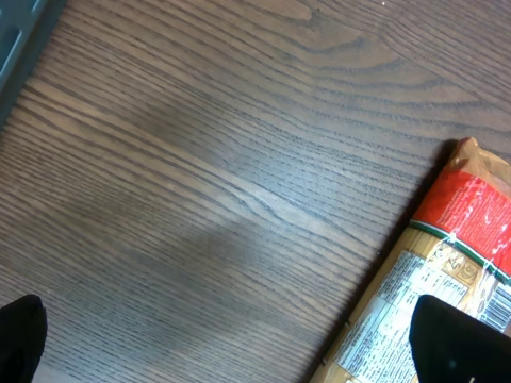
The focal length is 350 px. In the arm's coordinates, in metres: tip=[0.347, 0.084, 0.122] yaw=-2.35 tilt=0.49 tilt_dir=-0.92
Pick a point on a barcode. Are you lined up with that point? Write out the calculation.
Barcode: at (496, 314)
Spot straight below the gripper: (206, 249)
Gap right in the picture ≈ 0.174 m
Gap up in the picture ≈ -0.036 m
Picture right, in the arm's axes = (cos(yaw), sin(yaw)) = (cos(-2.35), sin(-2.35)) = (-0.703, -0.711)
Picture up, in the arm's axes = (-sin(yaw), cos(yaw)) = (0.711, -0.703)
Move = gap right × picture right + gap up × picture up = 0.174 × (-0.703, -0.711) + (-0.036) × (0.711, -0.703) = (-0.148, -0.098) m
Target = tip + move = (0.347, 0.084) + (-0.148, -0.098) = (0.199, -0.014) m
Distance to move = √((-0.148)² + (-0.098)²) = 0.178 m
Lined up (within 0.02 m)? 0.178 ≥ 0.02, so no
